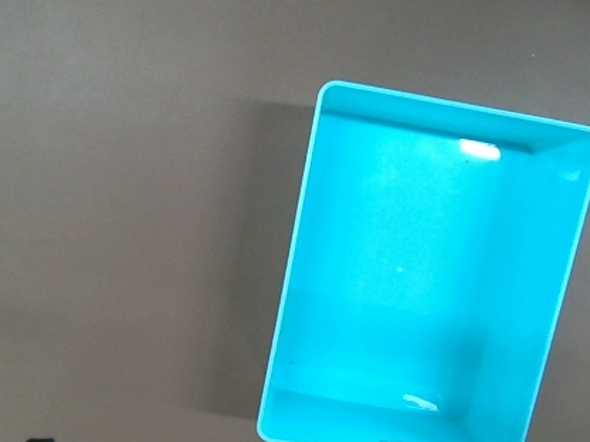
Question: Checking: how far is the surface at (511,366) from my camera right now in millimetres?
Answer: Depth: 526 millimeters.

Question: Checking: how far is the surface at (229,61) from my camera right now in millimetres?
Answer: Depth: 550 millimeters.

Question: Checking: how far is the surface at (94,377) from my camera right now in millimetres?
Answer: Depth: 571 millimeters.

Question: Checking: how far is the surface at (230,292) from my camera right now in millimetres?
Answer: Depth: 571 millimeters.

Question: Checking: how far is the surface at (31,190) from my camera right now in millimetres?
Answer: Depth: 550 millimeters.

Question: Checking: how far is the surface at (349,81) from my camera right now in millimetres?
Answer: Depth: 559 millimeters.

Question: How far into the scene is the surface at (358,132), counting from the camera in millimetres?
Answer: Somewhere near 564 millimeters.

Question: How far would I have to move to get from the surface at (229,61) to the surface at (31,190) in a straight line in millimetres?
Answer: Around 241 millimeters.

